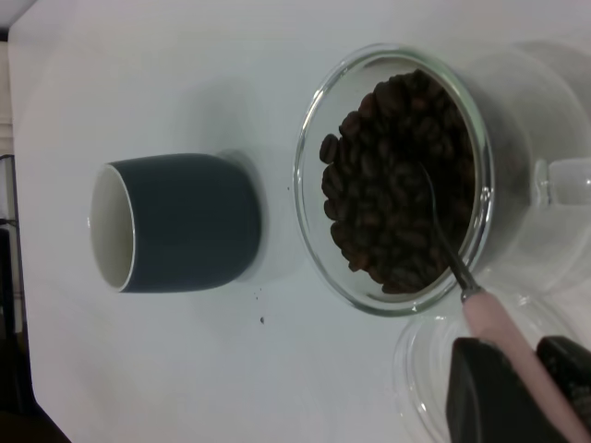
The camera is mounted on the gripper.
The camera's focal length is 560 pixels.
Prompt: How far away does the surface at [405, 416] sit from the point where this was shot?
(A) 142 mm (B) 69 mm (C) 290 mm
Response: C

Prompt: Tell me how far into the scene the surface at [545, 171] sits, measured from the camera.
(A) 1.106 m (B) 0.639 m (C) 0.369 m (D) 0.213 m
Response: D

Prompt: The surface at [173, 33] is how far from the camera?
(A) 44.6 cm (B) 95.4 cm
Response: A

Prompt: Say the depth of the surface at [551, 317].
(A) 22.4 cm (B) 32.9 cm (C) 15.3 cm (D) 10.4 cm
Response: A

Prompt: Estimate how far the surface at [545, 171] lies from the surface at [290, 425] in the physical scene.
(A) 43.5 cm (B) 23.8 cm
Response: B

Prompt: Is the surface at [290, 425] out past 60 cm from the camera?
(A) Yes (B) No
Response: B

